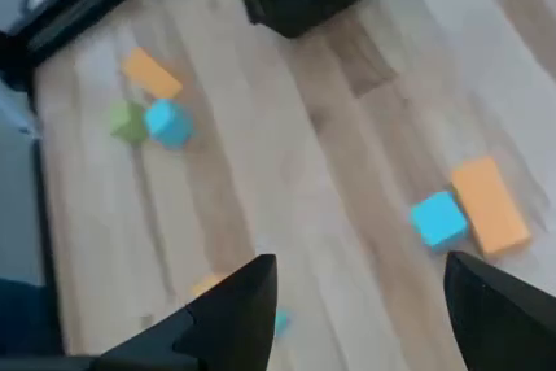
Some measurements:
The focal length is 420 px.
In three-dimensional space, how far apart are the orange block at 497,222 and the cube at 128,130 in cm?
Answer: 35.9 cm
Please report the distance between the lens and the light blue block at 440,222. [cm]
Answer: 27.4 cm
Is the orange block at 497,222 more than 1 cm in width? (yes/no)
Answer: yes
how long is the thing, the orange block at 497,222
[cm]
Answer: 6.0 cm
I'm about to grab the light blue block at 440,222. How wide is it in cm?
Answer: 2.9 cm
